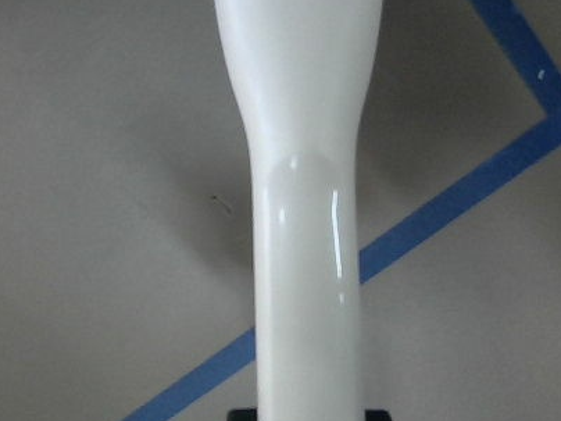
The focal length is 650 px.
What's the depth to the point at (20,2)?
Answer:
192mm
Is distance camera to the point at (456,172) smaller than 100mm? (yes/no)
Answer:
No
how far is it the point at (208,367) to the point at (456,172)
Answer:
104mm
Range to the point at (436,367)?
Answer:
219mm
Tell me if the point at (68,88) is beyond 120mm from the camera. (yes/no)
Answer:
Yes
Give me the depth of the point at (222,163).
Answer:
203mm
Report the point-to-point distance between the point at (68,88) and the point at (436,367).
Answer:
151mm
